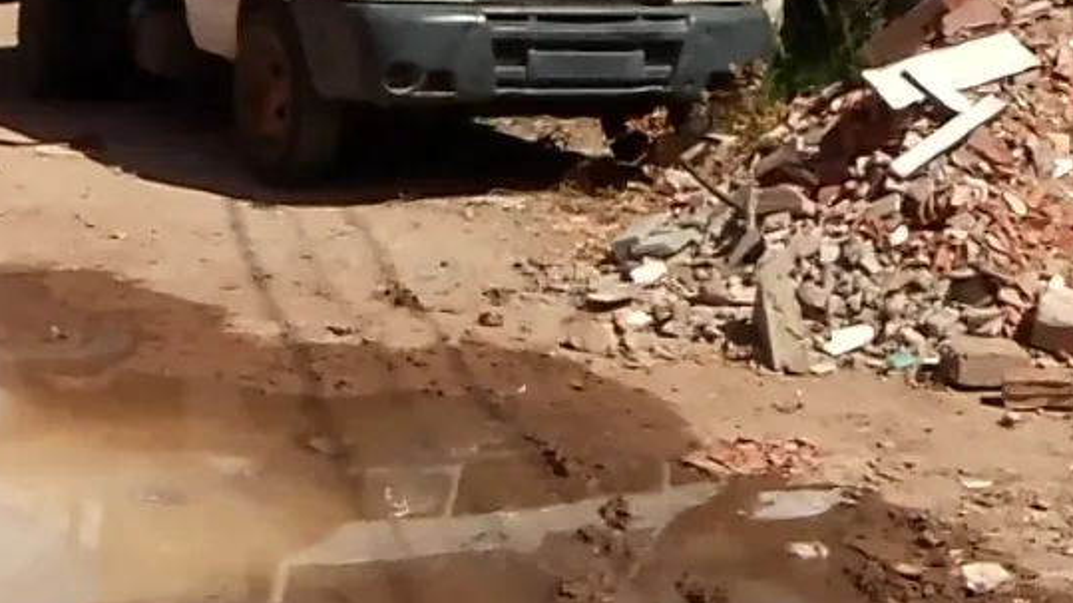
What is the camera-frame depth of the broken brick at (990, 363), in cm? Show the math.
Opposite edges: (941, 356), (1030, 362)
Actual size across the line of sight: about 28.1 cm
Apparent size = sqrt((1030 - 941)^2 + (362 - 356)^2) = 89 px
Focal length: about 2280 px
Distance from the camera = focal length * actual size / apparent size = 2280 * 28.1 / 89 = 719.9 cm
